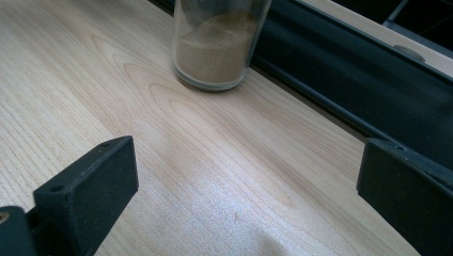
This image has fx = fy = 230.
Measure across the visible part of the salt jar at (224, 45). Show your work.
True size ≈ 5.8 cm
Edge pixels: (172, 45), (254, 45)
Size in pixels = 254 - 172 = 82 px
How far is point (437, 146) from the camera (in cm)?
18.9
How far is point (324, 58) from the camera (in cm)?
24.8
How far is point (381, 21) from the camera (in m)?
1.639
